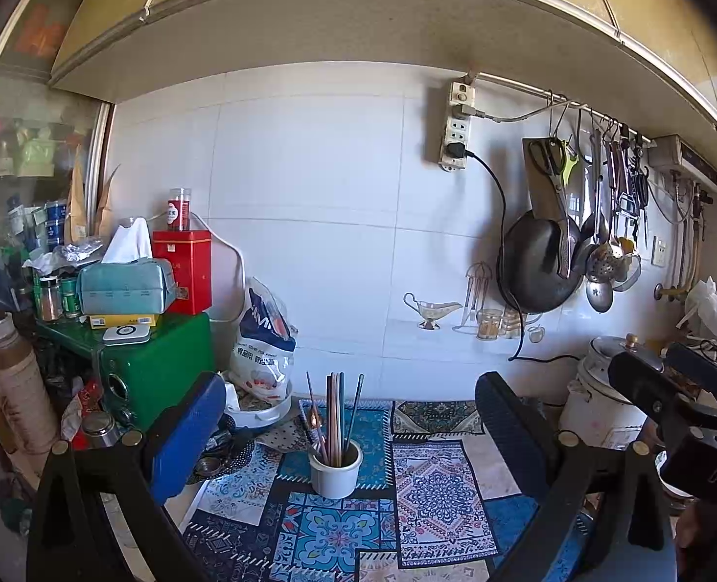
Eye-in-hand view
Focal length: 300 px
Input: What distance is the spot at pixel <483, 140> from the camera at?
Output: 22.0 in.
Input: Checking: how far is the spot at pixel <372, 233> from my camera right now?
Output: 24.8 in.
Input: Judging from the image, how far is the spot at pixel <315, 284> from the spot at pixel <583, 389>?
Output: 26.6 in.
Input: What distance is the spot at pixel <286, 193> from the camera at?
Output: 24.5 in.
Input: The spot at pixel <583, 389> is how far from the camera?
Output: 20.8 in.
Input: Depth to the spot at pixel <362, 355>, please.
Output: 27.3 in.
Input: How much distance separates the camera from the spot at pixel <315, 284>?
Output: 26.1 in.
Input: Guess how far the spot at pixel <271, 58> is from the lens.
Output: 20.1 in.
